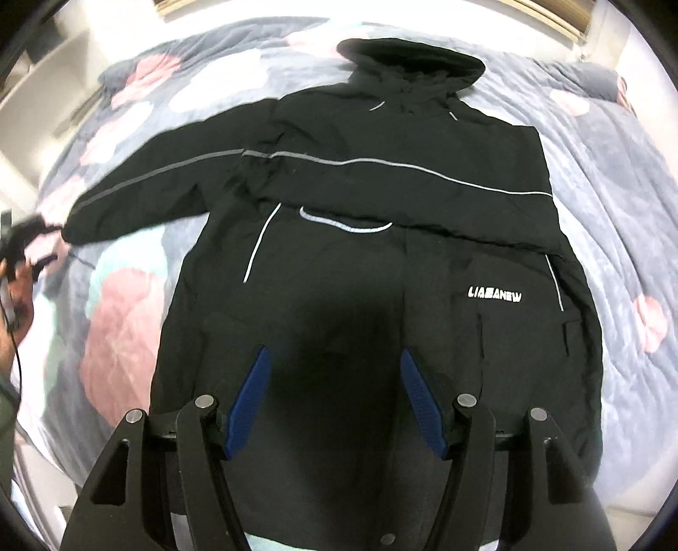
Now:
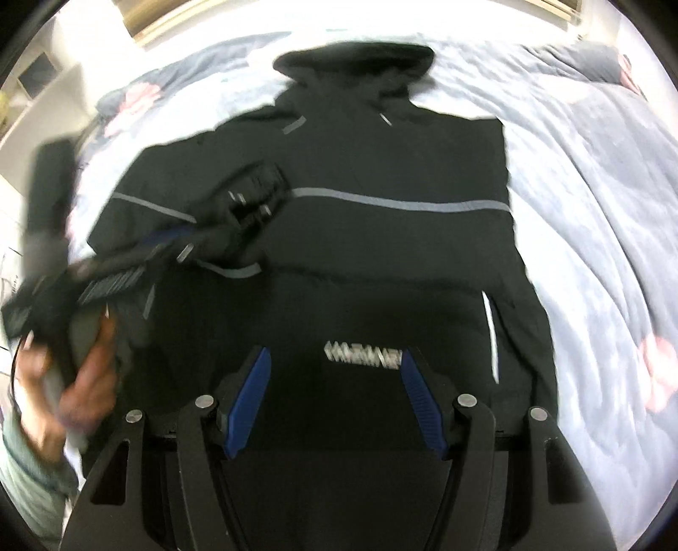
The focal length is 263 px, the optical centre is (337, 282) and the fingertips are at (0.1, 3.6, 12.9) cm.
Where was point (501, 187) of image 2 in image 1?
[543, 181]
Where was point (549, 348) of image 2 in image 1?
[588, 292]
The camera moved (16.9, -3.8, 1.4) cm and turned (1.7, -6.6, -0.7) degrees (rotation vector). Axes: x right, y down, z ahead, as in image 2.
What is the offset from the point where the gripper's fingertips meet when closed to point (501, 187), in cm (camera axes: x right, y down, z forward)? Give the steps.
Same point in image 1: (543, 181)
Lens distortion: too large to triangulate
Depth by eye ≈ 25.0 cm
Right of the camera ≈ 19.3 cm
Down from the camera ≈ -11.1 cm
Offset = (right, down, depth) − fingertips = (19.3, -11.1, 25.0) − (0.1, 3.6, 12.9) = (19.2, -14.7, 12.1) cm
If I closed now, would that point be between the fingertips? no
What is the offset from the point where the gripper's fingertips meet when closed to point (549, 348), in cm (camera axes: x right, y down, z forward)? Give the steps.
Same point in image 1: (588, 292)
Lens distortion: too large to triangulate
Depth by eye ≈ 18.0 cm
Right of the camera ≈ 19.8 cm
Down from the camera ≈ 6.2 cm
Offset = (right, down, depth) − fingertips = (19.8, 6.2, 18.0) − (0.1, 3.6, 12.9) = (19.7, 2.6, 5.1) cm
If I closed now, would that point be between the fingertips? no
